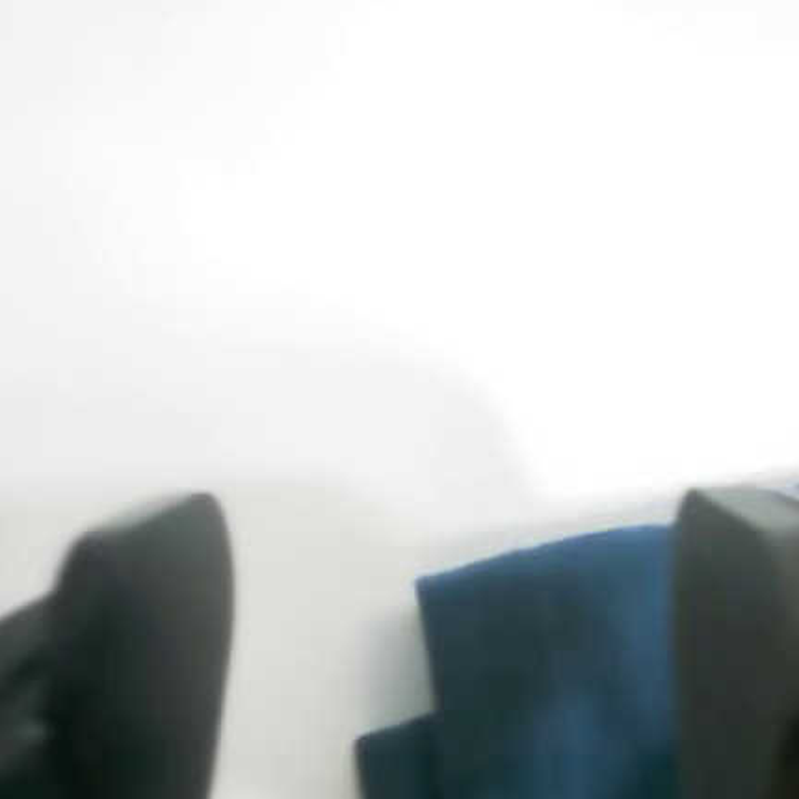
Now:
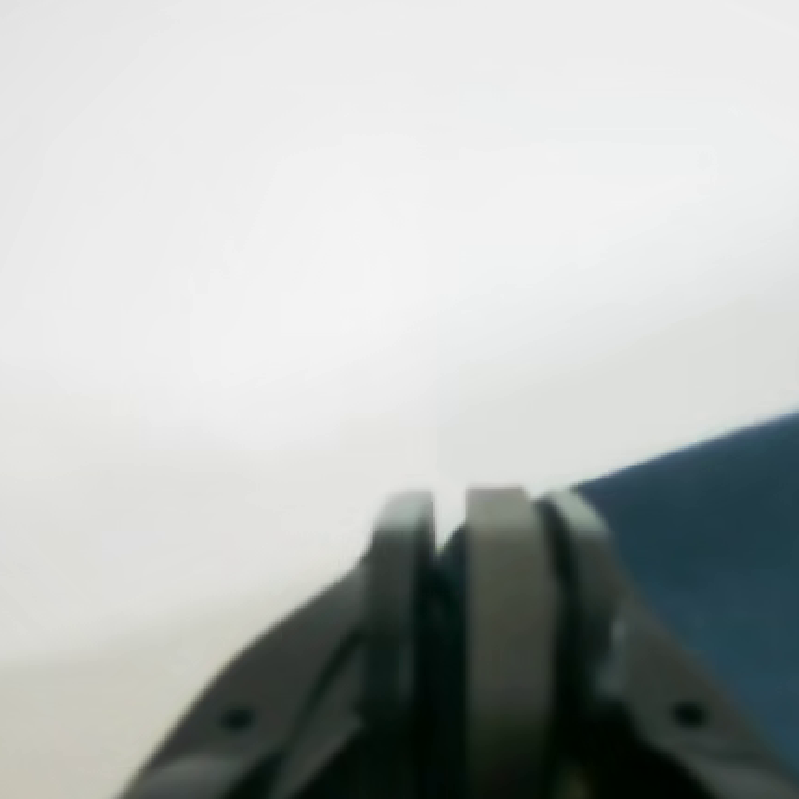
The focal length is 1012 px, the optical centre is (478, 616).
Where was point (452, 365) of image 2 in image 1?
[495, 140]
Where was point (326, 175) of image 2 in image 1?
out of view
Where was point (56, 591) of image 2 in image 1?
out of view
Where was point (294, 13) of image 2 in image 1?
out of view
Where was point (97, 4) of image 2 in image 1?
out of view
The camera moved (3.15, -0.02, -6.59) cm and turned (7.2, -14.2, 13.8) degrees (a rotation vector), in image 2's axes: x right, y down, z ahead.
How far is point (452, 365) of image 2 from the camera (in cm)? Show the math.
Same point in image 1: (495, 140)
Lens distortion: small
With the camera's turn undone = (495, 140) rotated by (-7.2, 14.2, -13.8) degrees = (645, 258)
Shift in x = 645 - 452 = 193 px
Pixels from centre = 645 - 478 = 167 px
Depth = (focal length · move right - pixels from centre · move ahead) / shift = (1012 · 3.15 - 167 · (-6.59)) / 193 = (3187.8 - (-1100.53)) / 193 = 4288.33 / 193 = 22.2 cm
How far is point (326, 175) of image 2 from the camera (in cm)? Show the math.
Same point in image 1: out of view, so can't triangulate
Depth ≈ 23.1 cm
